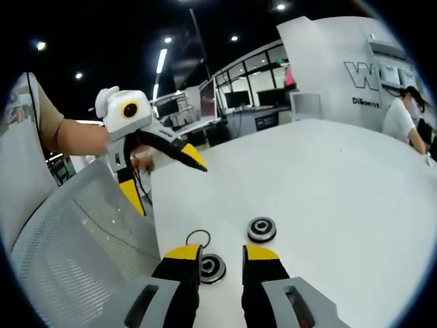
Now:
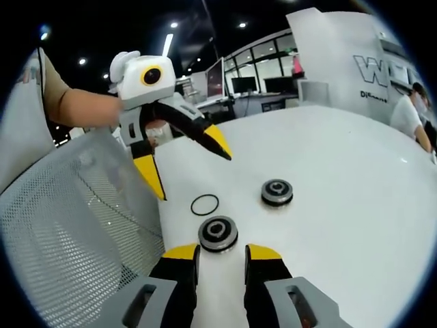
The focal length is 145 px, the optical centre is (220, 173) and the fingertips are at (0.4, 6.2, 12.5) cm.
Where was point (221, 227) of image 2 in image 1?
[211, 264]
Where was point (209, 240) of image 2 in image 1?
[203, 274]
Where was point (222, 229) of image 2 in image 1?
[212, 266]
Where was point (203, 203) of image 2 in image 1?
[197, 238]
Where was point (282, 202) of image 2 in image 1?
[267, 239]
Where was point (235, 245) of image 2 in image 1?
[225, 277]
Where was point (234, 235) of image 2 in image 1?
[222, 270]
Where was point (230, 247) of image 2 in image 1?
[220, 278]
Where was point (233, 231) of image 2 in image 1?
[221, 266]
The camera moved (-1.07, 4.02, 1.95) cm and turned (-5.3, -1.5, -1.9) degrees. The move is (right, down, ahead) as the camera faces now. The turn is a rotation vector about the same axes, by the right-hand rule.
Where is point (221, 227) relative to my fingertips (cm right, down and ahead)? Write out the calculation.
In image 1: (211, 264)
Lens distortion: too large to triangulate
Estimated depth ≈ 14.4 cm
Right of the camera ≈ 0.1 cm
Down from the camera ≈ 5.6 cm
Offset = (right, down, depth) - fingertips = (0.1, 5.6, 14.4) - (0.4, 6.2, 12.5) = (-0.3, -0.6, 1.9) cm
Would closing now pinch that exact spot? no
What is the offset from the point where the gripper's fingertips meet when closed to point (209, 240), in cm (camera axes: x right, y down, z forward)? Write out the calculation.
In image 1: (203, 274)
Lens distortion: too large to triangulate
Estimated depth ≈ 13.3 cm
Right of the camera ≈ -1.0 cm
Down from the camera ≈ 6.6 cm
Offset = (right, down, depth) - fingertips = (-1.0, 6.6, 13.3) - (0.4, 6.2, 12.5) = (-1.4, 0.4, 0.8) cm
Would closing now pinch that exact spot? maybe
